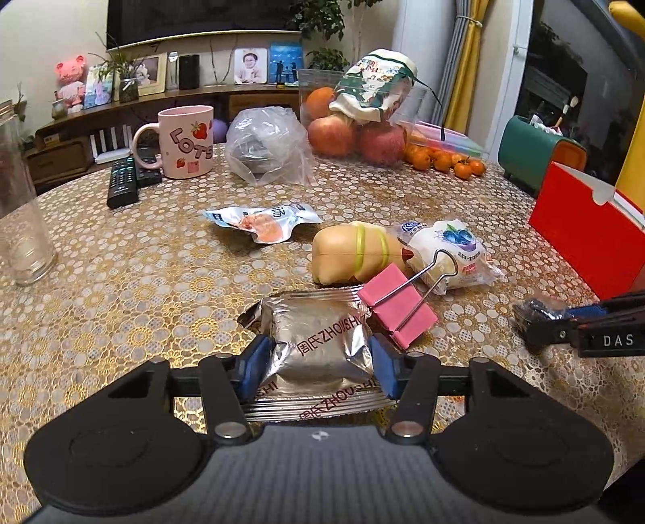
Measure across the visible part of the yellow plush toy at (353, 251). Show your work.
True size: about 7.4 cm
Endpoints: (312, 255), (406, 248)
Apparent size = sqrt((406 - 312)^2 + (255 - 248)^2) = 94 px
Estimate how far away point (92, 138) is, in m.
1.209
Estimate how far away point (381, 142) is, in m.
0.446
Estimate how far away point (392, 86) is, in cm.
42.2
